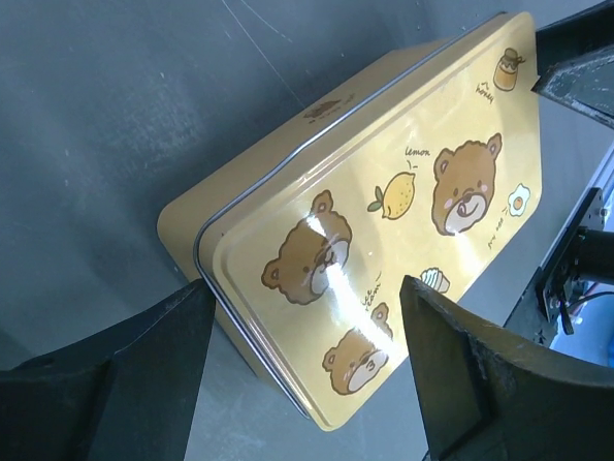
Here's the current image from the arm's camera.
Tell me the distance from the camera to point (x=219, y=164).
A: 7 inches B: 4 inches C: 2 inches
Answer: A
Who's farther from the camera here, point (x=562, y=120) or point (x=313, y=172)?
A: point (x=313, y=172) B: point (x=562, y=120)
Answer: B
Between point (x=223, y=6) and point (x=481, y=372), which is nearer the lens?
A: point (x=223, y=6) B: point (x=481, y=372)
Answer: B
between point (x=198, y=361) and point (x=149, y=82) which is further from camera
A: point (x=198, y=361) B: point (x=149, y=82)
Answer: B
